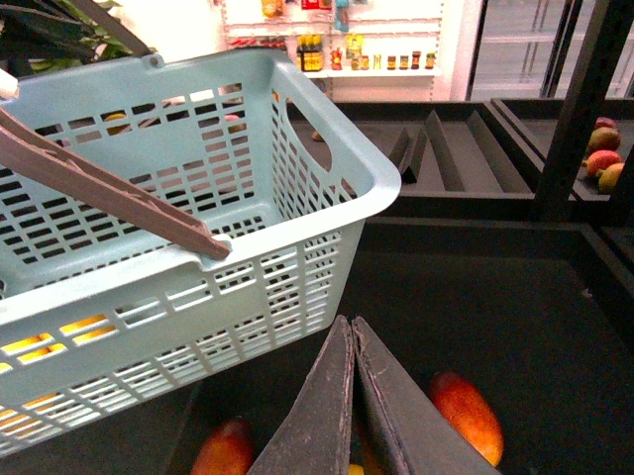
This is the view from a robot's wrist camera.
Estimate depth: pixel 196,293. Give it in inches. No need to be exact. Around 10 in.
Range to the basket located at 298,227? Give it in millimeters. About 222 mm from the camera.
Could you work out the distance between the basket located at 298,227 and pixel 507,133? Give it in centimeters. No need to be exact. It comes to 106 cm.
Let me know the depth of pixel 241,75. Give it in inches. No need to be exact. Roughly 17 in.
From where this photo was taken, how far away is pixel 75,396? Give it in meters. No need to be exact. It's 0.28 m away.
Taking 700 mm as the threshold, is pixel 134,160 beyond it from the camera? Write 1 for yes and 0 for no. 0
